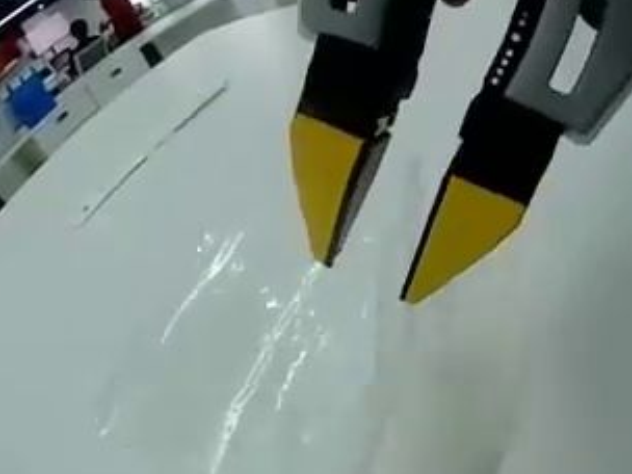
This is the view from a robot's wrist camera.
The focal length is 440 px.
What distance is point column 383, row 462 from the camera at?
16.3 cm
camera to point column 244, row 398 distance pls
21.5 cm
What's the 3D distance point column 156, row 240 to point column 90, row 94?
218.0 cm
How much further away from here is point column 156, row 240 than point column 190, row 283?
6.7 cm
